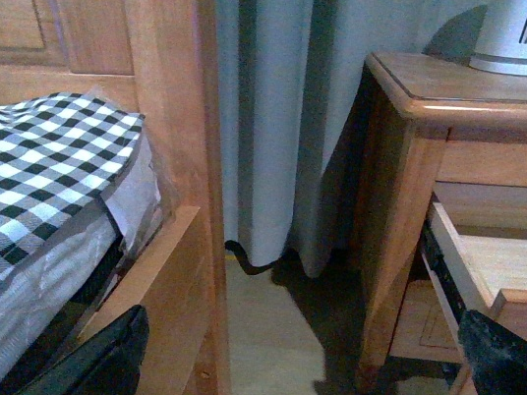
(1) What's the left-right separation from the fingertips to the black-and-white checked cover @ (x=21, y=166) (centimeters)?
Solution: 16 centimeters left
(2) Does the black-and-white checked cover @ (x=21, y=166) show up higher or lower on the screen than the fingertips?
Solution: higher
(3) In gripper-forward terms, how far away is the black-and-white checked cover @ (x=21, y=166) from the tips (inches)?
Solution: 6 inches
